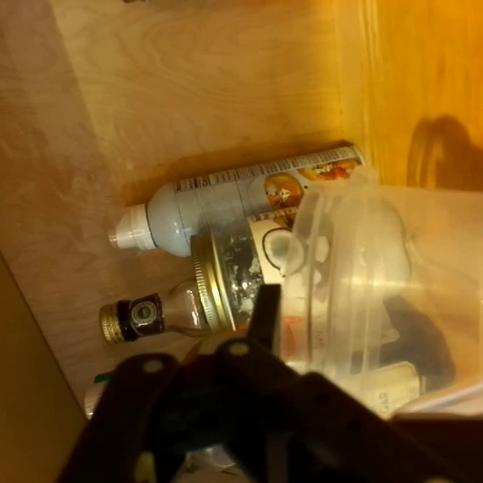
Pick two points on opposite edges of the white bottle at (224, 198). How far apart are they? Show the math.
Actual span: about 17.4 cm
Edges: (118, 247), (331, 149)
Apparent span = sqrt((331 - 118)^2 + (247 - 149)^2) = 234 px
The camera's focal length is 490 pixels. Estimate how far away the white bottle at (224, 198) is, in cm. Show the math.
Depth = focal length * actual span / apparent span = 490 * 17.4 / 234 = 36.4 cm
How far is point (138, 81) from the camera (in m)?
0.35
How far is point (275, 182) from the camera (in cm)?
35.5
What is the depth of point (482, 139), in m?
0.21
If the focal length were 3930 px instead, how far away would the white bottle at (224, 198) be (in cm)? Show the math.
Depth = focal length * actual span / apparent span = 3930 * 17.4 / 234 = 292.2 cm
